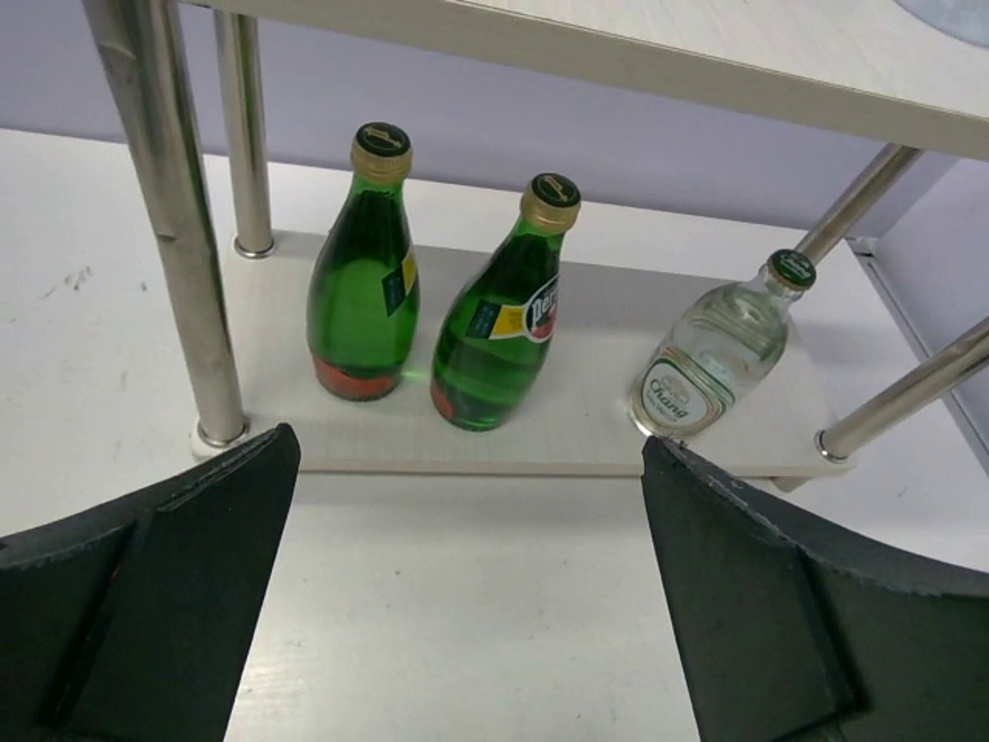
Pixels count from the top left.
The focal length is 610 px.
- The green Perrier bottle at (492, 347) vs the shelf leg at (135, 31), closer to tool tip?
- The shelf leg.
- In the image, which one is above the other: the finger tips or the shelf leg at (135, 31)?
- The shelf leg at (135, 31).
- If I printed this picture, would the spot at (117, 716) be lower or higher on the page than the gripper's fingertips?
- Lower.
